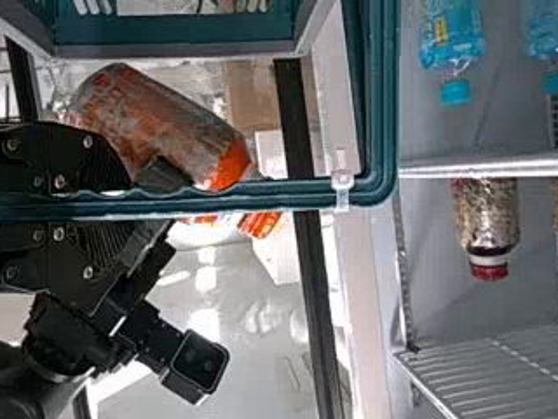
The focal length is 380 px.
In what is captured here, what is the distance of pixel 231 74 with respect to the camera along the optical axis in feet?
2.120

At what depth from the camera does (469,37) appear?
42.2 centimetres

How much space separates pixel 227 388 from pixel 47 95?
617 millimetres

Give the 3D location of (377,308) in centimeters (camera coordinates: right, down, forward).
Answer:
(15.2, 15.4, 59.9)

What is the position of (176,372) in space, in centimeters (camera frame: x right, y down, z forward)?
(-8.5, 13.6, 30.8)

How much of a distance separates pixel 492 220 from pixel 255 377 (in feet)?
1.517

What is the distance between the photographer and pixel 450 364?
22.95 inches

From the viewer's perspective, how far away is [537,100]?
0.617 meters

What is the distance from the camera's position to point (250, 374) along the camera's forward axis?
665 mm

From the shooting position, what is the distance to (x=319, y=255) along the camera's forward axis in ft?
1.903

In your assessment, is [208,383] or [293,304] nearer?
[208,383]

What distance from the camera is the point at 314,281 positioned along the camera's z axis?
1.902 ft

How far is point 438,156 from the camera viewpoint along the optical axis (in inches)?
23.88

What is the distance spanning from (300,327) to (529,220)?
410 mm

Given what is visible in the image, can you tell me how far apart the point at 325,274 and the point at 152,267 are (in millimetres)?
348

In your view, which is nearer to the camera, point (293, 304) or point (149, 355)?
point (149, 355)
